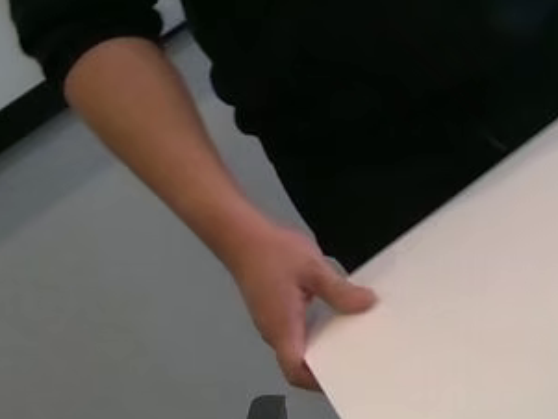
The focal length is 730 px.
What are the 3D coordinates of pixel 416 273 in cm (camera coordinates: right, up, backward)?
(10.3, -4.8, -53.7)

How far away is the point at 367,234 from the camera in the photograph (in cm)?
70.8

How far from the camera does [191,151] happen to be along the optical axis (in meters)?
0.574

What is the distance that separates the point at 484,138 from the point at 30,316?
3.258 feet

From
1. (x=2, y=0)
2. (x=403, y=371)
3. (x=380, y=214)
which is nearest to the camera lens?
(x=403, y=371)

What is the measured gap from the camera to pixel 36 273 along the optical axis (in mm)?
1364

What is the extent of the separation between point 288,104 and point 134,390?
0.959 metres

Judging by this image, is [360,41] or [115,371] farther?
[115,371]

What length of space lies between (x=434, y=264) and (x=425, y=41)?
0.197m

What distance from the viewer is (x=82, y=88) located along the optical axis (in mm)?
590

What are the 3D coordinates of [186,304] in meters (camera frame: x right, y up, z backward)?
(-0.175, -0.185, -1.439)

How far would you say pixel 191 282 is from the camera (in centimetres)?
143.3

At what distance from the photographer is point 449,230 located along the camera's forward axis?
56.2 centimetres

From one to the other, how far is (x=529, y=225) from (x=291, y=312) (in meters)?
0.184

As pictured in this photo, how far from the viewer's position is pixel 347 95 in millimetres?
632

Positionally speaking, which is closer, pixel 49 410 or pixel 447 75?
pixel 447 75

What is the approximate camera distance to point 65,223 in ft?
4.455

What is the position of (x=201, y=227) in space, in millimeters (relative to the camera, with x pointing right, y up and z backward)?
(-57, -14, -567)

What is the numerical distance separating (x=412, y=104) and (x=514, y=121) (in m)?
0.105

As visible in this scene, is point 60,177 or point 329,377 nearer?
point 329,377

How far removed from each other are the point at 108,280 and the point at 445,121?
905 millimetres

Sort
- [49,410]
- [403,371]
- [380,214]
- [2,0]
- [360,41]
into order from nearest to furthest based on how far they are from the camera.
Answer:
[403,371]
[360,41]
[380,214]
[2,0]
[49,410]

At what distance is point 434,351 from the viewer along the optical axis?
17.30 inches
